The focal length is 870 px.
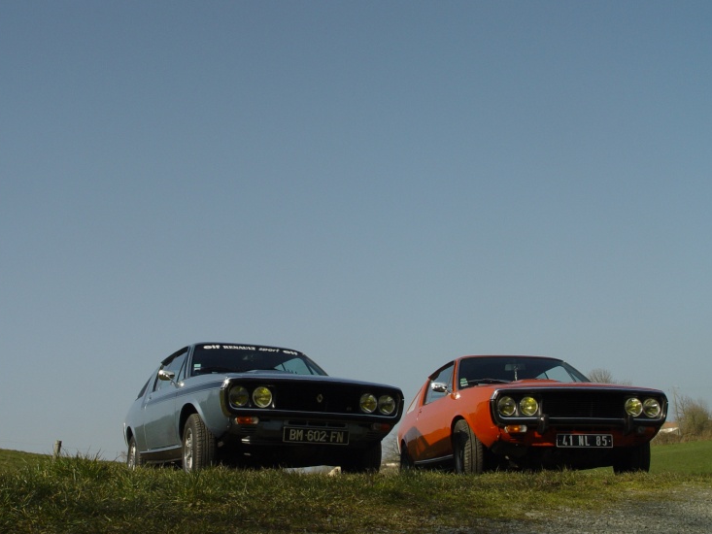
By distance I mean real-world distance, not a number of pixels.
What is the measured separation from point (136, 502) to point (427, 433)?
5509mm

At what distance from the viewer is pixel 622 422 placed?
8.69m

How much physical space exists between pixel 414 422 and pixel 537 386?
2841mm

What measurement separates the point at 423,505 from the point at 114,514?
2.08 meters

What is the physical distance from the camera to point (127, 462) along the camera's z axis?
452 inches

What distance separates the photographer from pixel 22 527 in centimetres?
470

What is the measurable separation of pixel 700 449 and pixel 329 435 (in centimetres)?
3523

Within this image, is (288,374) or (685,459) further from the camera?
(685,459)

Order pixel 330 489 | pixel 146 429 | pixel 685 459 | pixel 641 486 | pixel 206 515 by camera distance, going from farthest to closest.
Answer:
pixel 685 459
pixel 146 429
pixel 641 486
pixel 330 489
pixel 206 515

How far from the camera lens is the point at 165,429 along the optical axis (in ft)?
30.8

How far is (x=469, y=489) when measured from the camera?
6.81 meters

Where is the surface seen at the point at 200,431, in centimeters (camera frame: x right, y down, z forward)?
(-144, 153, 808)

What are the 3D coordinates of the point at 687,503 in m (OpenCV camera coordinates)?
(2.55, 1.82, 6.69)

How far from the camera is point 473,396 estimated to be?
9.09 meters

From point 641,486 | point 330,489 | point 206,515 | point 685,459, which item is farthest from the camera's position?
point 685,459

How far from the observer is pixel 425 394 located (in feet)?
36.8

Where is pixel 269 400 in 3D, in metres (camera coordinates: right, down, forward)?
(-0.79, 1.22, 7.95)

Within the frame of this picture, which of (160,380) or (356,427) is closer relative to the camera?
(356,427)

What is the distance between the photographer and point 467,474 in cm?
846

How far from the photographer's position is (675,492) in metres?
7.33

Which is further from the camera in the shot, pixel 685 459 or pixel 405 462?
pixel 685 459

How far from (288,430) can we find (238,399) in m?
0.54

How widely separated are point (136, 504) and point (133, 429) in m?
5.86
